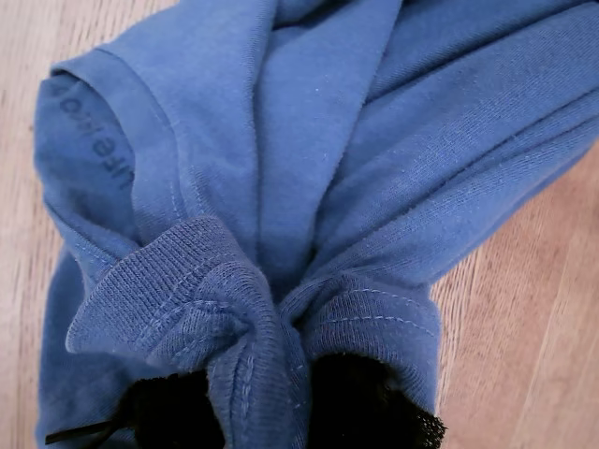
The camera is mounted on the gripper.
* **measured depth of the spot at pixel (28, 19):** 15cm
* **the spot at pixel (28, 19)–the spot at pixel (538, 237) distance:** 34cm
* **estimated depth of the spot at pixel (51, 241):** 18cm
* **lens-to-spot at pixel (492, 346) distance:** 26cm
* **the spot at pixel (560, 319) depth value:** 27cm
* **deeper object, the spot at pixel (549, 271) vs the spot at pixel (15, 245):** The spot at pixel (549, 271)
